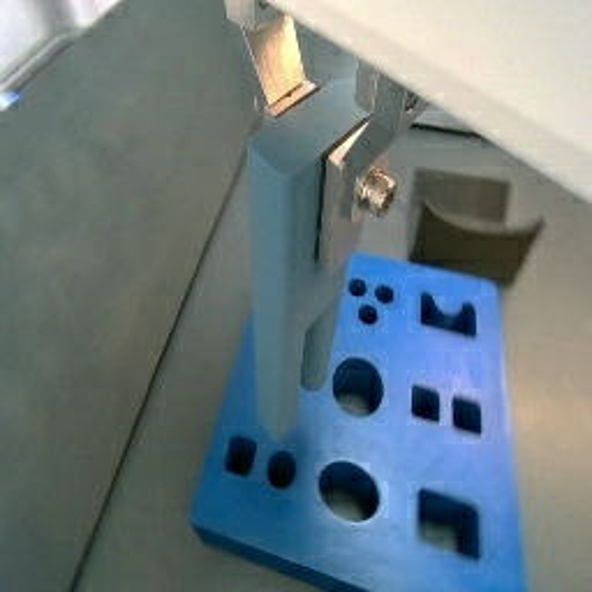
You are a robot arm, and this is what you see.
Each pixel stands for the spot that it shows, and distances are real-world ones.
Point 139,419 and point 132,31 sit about 13 inches from each other.
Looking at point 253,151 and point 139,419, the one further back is point 139,419.
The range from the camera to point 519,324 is 15 inches.
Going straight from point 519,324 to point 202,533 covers 14 inches.
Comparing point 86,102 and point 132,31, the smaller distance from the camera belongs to point 86,102.
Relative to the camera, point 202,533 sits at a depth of 11 inches.
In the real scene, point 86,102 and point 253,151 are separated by 13 inches, point to point.
